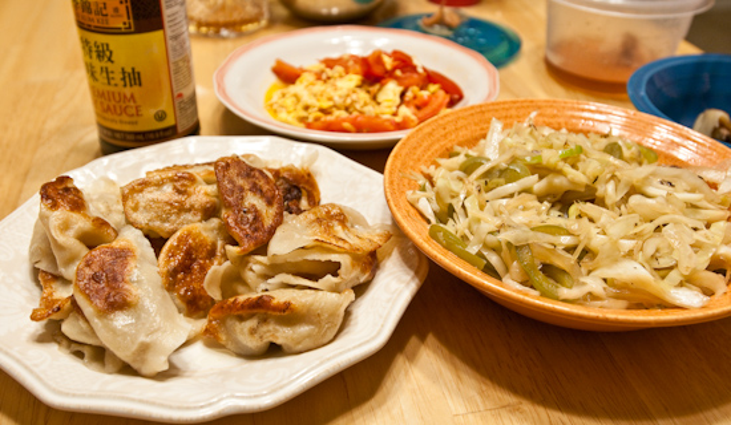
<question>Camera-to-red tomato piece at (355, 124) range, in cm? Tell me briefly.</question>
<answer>Close to 54.8 cm.</answer>
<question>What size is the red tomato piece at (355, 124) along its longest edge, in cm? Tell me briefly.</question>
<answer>around 6.3 cm</answer>
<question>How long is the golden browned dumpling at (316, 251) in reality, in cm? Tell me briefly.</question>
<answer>About 8.0 cm.</answer>
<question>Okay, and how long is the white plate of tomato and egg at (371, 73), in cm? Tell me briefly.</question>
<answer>My estimate is 22.6 cm.</answer>
